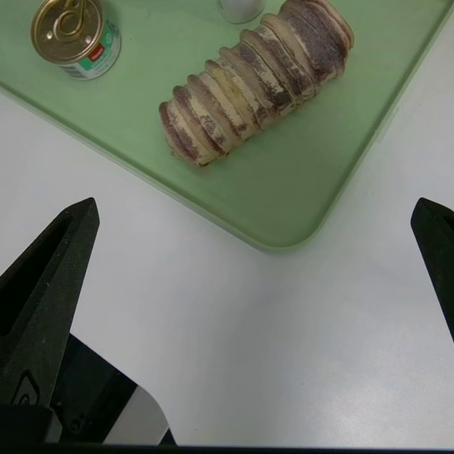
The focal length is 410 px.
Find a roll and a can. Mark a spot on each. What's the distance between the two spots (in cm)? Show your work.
Roll: pixel (253, 75), depth ≈ 28.2 cm
Can: pixel (73, 34), depth ≈ 32.8 cm
Difference in the image plane ≈ 15.0 cm
Depth difference = 32.8 - 28.2 = 4.6 cm
Total distance = √(difference in the image plane² + depth difference²) = √(15.0² + 4.6²) = 15.7 cm
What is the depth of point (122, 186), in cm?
34.3
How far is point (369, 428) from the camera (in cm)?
28.2
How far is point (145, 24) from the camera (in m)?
0.35
